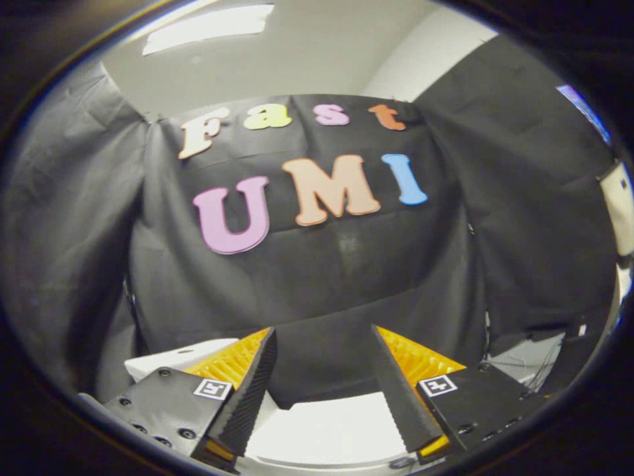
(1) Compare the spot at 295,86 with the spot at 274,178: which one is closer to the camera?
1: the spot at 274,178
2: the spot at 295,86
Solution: 1: the spot at 274,178
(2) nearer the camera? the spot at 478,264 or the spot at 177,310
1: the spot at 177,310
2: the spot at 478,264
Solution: 1: the spot at 177,310
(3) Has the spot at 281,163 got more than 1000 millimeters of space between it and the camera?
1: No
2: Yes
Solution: 1: No
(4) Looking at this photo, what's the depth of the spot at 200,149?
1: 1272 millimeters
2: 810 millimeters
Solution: 2: 810 millimeters
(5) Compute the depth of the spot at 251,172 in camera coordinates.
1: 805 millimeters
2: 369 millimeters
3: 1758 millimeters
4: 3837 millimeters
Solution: 1: 805 millimeters
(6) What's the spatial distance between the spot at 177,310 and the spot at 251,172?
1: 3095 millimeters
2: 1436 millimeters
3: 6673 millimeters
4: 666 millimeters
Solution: 4: 666 millimeters
